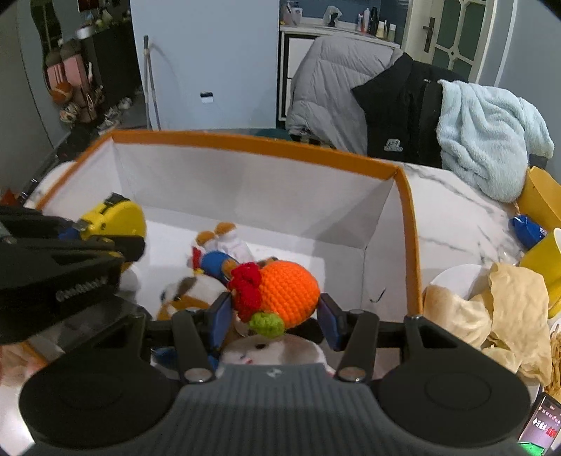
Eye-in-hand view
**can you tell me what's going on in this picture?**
a black gripper is holding a small round orange toy over an open white box with brown edges. there are more soft toys inside the box, and the box sits on a white marbled table. behind it are some clothes or towels draped over chairs and a white cabinet.

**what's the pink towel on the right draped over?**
it's light blue, not pink, and looks draped over a chair

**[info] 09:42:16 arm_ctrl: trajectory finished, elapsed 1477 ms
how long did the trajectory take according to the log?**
the log says it took 1477 ms.

**What's the depth to pixel (x=169, y=281)? Roughly is fine.**
Approx. 0.25 m

**For this image, determine the depth of the orange crocheted ball @ (x=288, y=291). Roughly is fine.**
Approx. 0.13 m

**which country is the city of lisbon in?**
portugal

**Tell me the distance between pixel (x=354, y=342) and the orange crocheted ball @ (x=288, y=291). Roughly is fine.**
Approx. 0.06 m

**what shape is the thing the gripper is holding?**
round, like a ball

